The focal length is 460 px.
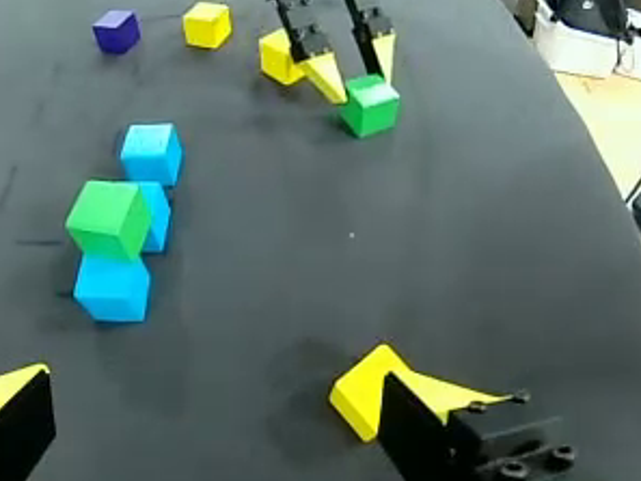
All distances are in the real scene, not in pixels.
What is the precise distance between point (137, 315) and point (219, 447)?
3.22 inches

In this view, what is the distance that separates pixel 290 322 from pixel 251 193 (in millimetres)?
90

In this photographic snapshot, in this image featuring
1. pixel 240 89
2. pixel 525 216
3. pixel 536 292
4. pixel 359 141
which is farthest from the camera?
pixel 240 89

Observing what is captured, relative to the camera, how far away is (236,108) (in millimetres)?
324

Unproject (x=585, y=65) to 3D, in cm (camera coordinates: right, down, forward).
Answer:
(115.8, -67.7, 157.3)

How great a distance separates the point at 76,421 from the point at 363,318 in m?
0.160

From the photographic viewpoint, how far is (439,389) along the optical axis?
9.6cm

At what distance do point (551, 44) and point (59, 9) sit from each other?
5.719 feet

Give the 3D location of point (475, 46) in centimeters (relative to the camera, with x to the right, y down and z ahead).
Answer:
(15.6, -17.7, 38.8)

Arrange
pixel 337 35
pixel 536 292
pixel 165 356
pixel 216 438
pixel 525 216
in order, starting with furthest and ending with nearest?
pixel 337 35 > pixel 525 216 > pixel 536 292 > pixel 165 356 > pixel 216 438

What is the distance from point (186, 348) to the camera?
225 millimetres

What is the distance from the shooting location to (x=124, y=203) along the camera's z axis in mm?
201

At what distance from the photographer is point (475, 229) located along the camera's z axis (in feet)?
0.903

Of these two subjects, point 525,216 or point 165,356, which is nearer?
point 165,356

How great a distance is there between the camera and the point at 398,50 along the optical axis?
14.73 inches

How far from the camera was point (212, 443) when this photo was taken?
0.653ft

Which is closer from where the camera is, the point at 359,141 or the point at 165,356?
the point at 165,356

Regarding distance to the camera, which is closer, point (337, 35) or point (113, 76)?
point (113, 76)

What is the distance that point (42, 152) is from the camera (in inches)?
11.60

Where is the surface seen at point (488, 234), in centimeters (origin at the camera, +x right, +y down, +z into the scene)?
(10.7, -0.3, 27.4)

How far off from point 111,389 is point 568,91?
6.158 ft

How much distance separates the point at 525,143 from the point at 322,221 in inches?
6.93

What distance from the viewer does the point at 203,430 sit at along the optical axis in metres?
0.202
